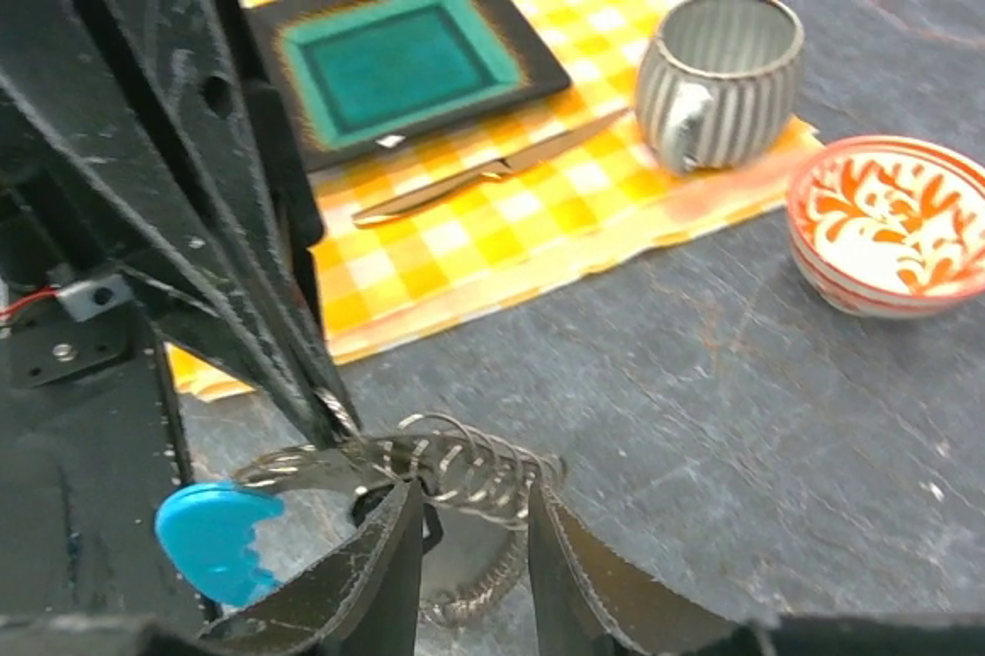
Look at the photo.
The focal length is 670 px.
If you guide a person facing the camera toward the blue tag at (206, 522) by clock directions, with 12 straight ahead, is it closer to 9 o'clock or 3 o'clock?
Answer:
3 o'clock.
To back away from the blue tag at (206, 522), should the gripper move toward the right or left side of the image?
Answer:
Right.
